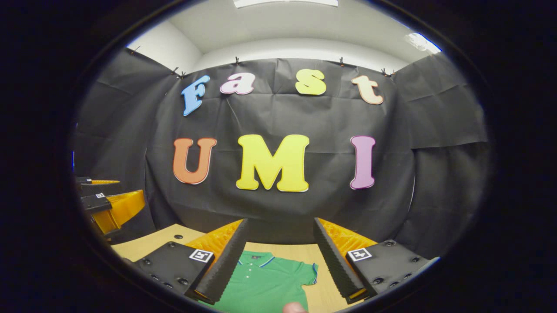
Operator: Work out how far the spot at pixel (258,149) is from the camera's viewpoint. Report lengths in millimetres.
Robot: 664 mm
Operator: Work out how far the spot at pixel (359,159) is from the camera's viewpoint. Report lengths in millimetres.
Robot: 625 mm
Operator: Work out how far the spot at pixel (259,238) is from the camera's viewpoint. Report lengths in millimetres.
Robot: 625 mm
